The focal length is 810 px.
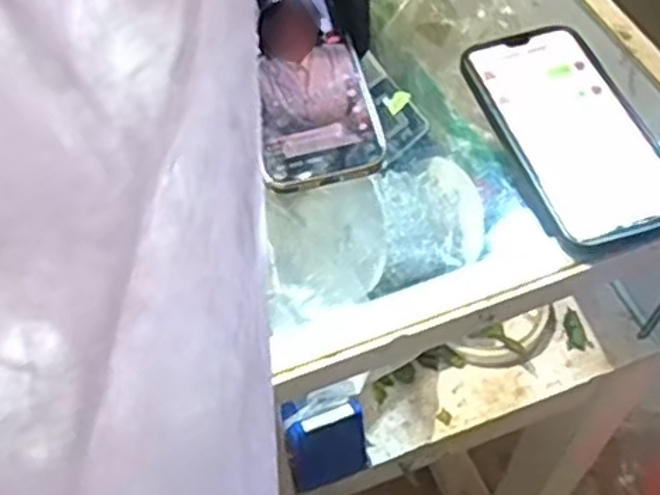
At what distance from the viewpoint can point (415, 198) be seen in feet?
1.747

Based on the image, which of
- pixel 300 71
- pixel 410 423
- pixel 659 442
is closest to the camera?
pixel 300 71

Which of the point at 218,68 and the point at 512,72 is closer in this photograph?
the point at 218,68

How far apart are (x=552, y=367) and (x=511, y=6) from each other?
10.93 inches

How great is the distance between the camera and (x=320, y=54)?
493mm

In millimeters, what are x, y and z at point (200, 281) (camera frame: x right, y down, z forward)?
(-19, 5, 116)

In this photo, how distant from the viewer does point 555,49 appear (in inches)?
19.76

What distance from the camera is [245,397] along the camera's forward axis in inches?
5.35

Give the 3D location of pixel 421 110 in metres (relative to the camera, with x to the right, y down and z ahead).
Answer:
(0.065, -0.098, 0.585)

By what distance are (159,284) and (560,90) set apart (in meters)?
0.417

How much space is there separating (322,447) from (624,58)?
0.308 m

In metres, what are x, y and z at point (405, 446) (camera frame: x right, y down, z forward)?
(0.051, 0.135, 0.543)

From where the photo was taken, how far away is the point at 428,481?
108.5 centimetres

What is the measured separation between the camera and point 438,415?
0.553 meters

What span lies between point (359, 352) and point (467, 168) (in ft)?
0.655

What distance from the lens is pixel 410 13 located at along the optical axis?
2.056 feet

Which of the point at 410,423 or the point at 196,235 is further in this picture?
the point at 410,423

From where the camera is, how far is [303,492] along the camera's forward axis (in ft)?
1.661

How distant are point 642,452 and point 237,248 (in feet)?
3.645

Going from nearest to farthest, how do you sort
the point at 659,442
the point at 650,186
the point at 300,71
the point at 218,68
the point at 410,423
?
1. the point at 218,68
2. the point at 650,186
3. the point at 300,71
4. the point at 410,423
5. the point at 659,442

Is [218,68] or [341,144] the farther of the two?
[341,144]

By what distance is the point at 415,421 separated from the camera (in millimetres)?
552

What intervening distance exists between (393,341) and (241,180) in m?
0.303
